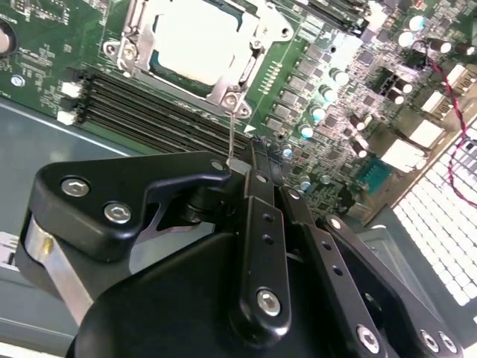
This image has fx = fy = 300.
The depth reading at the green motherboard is 20 cm.
